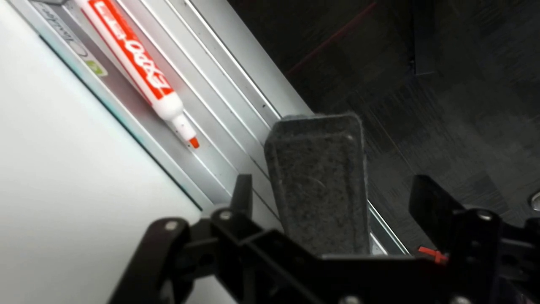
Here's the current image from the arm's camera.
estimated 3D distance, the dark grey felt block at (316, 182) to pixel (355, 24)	115 centimeters
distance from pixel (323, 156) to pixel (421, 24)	119 centimeters
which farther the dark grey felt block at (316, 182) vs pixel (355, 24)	pixel (355, 24)
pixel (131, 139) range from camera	18 centimeters
